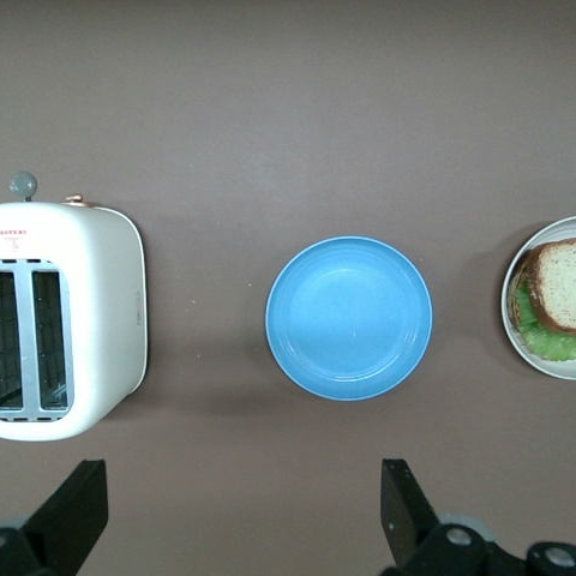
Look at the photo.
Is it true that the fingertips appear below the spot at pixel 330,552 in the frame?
Nope.
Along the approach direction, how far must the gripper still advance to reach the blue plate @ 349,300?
About 41.1 cm, forward only.
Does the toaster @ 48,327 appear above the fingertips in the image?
Yep.
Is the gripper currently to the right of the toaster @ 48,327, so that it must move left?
yep
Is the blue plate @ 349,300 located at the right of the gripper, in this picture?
yep
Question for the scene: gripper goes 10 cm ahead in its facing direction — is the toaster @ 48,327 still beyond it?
yep
